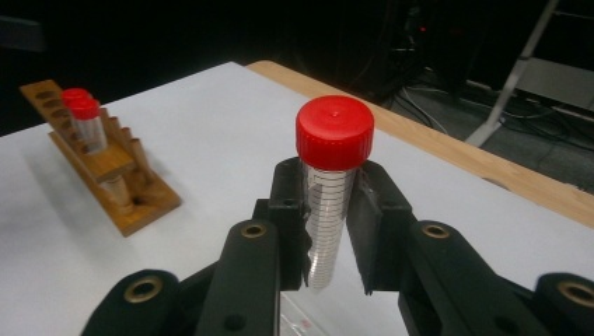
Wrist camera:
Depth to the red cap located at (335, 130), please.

About 65 mm.

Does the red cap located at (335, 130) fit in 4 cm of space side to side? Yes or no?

Yes

